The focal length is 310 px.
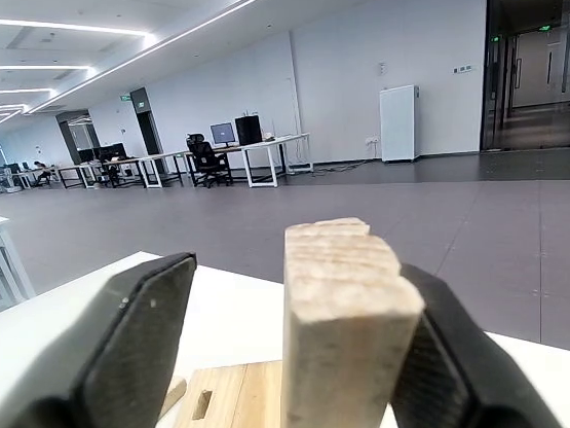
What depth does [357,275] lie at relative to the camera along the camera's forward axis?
7.3 centimetres

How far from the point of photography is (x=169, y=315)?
3.07 inches

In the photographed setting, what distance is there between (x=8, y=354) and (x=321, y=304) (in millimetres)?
625

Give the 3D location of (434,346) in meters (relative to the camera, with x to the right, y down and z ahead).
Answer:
(0.029, 0.026, 0.059)

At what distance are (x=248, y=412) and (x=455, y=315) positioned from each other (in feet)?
0.84

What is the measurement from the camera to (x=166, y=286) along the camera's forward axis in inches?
3.06

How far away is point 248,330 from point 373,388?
1.293 feet

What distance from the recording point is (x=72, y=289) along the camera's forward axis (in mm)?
670

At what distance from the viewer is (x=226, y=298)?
531mm

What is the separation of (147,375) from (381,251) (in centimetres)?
6.4

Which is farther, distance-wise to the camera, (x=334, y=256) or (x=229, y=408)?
(x=229, y=408)

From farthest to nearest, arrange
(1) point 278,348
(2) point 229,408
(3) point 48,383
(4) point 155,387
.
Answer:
1. (1) point 278,348
2. (2) point 229,408
3. (4) point 155,387
4. (3) point 48,383

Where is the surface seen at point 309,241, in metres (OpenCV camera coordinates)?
(0.007, 0.008, 0.090)

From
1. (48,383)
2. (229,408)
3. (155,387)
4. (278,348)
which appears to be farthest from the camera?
(278,348)

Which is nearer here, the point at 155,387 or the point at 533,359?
the point at 155,387

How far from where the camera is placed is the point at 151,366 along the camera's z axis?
2.68 inches

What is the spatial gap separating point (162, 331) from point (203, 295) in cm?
50.5

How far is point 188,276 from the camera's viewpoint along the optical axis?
0.302 ft

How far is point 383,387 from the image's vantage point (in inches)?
2.70

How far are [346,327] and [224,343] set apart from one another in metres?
0.40

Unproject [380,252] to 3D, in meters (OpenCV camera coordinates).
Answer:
(0.026, 0.010, 0.083)

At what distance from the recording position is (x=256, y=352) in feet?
1.27

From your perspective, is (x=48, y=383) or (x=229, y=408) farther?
(x=229, y=408)
